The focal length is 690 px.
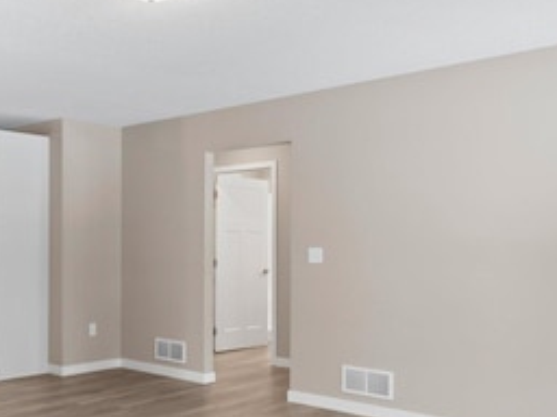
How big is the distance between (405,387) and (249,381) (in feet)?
5.60

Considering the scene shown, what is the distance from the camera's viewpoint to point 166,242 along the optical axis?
6337mm

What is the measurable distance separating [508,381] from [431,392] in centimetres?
51

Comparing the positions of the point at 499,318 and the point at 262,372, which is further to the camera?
the point at 262,372

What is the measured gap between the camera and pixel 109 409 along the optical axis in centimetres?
493

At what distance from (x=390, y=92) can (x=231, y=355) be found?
367cm

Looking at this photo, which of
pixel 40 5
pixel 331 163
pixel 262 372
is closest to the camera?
pixel 40 5

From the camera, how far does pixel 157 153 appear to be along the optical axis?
6.44m

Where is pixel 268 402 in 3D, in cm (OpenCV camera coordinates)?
(-10, 153, 537)

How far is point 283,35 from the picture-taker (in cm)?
401

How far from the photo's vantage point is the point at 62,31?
147 inches

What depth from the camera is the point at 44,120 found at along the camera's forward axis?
6273mm

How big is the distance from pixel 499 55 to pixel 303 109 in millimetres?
1477

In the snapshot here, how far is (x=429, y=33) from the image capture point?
13.4ft

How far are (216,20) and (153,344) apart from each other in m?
3.65

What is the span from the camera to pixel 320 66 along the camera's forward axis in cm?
472

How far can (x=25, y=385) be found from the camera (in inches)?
221

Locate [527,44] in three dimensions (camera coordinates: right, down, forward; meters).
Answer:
(1.43, -0.96, 4.42)

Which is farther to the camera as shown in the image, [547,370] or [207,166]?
[207,166]

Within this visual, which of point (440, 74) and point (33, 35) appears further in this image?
point (440, 74)

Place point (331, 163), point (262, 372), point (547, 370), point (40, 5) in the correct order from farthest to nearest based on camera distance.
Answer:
point (262, 372), point (331, 163), point (547, 370), point (40, 5)

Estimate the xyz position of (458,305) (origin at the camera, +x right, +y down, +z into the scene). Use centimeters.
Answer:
(114, 65, 476)

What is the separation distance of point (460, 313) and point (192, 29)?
99.9 inches
